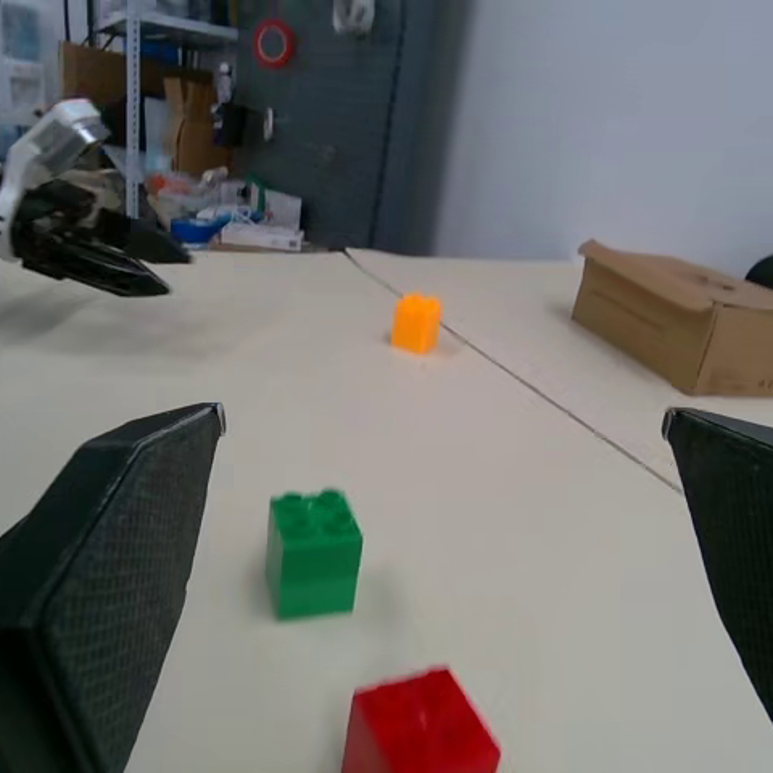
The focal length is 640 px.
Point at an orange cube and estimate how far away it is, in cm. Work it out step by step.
Pixel: (419, 314)
Opposite edges: (411, 350), (422, 296)
Size in pixels = √((422 − 411)² + (350 − 296)²) = 55 px
True size ≈ 4.5 cm
Distance = focal length × true size ÷ size in pixels = 640 × 4.5 ÷ 55 = 52.4 cm
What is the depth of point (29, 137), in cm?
40.6
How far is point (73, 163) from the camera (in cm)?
42.0
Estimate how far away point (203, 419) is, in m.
0.09
